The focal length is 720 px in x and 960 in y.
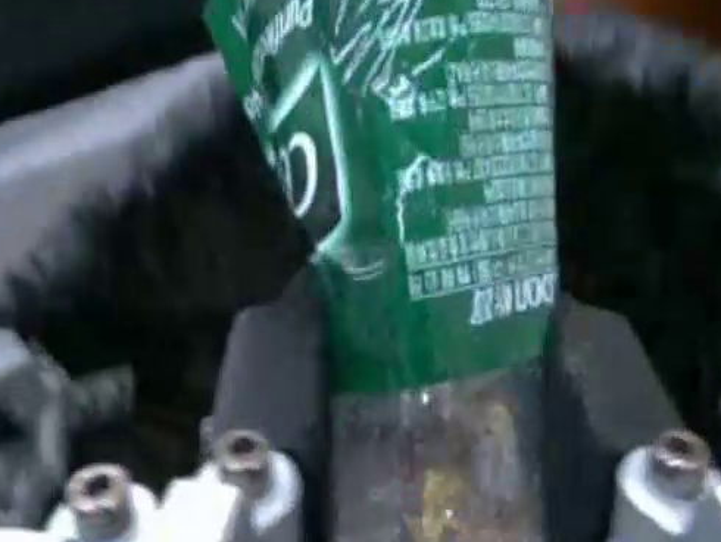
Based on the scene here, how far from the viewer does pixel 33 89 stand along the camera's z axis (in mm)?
594

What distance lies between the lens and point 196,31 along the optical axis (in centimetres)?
63.2

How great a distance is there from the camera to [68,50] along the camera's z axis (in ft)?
1.946

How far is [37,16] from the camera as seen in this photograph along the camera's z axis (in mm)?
571

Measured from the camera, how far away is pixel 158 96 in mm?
617

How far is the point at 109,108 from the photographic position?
1.992 ft

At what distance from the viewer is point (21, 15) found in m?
0.565
